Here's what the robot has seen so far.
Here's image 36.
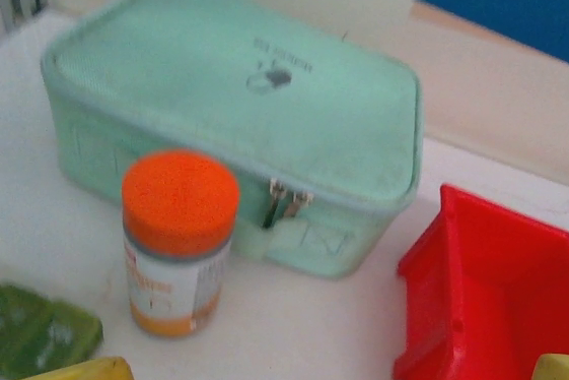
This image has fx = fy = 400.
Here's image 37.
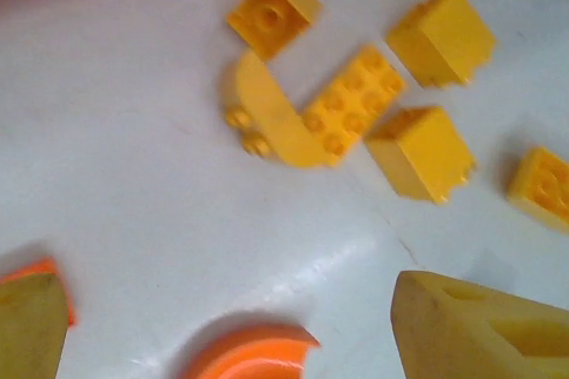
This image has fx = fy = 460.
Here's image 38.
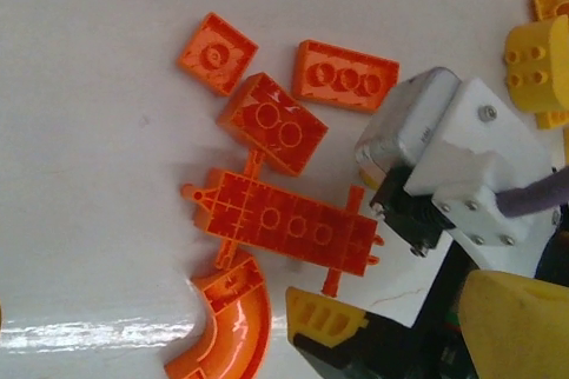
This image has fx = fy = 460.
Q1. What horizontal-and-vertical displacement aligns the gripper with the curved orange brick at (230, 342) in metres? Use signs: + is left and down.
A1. [0.00, 0.13]

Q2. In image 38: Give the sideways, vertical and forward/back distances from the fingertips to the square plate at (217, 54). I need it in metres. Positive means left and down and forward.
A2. [0.00, 0.00, 0.16]

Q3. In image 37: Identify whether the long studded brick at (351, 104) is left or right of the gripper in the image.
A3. right

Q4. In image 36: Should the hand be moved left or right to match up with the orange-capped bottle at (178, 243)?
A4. left

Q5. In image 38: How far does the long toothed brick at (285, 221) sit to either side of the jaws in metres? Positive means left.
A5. -0.03

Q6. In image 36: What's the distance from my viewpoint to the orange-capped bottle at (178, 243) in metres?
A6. 0.17

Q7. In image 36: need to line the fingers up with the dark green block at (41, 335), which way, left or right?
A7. left

